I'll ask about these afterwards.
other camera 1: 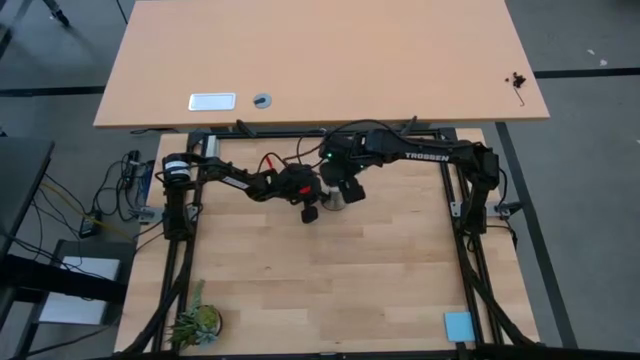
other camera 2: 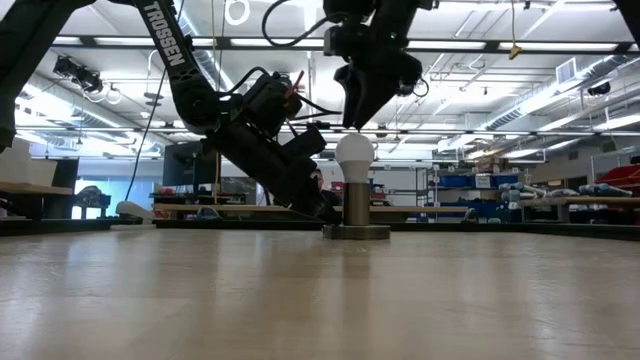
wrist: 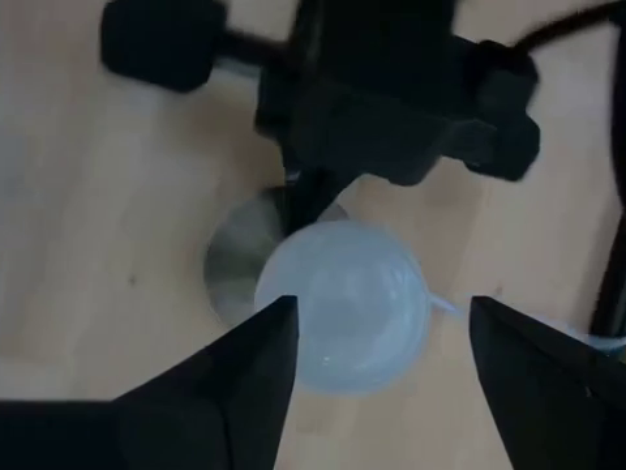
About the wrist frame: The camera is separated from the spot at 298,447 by 0.274 meters.
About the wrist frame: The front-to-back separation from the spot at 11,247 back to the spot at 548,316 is 0.071 meters.
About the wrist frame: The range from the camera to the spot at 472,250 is 0.292 meters.
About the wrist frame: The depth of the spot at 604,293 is 0.313 meters.
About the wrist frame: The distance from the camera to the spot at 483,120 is 0.122 meters.
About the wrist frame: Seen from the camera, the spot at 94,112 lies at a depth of 0.241 meters.
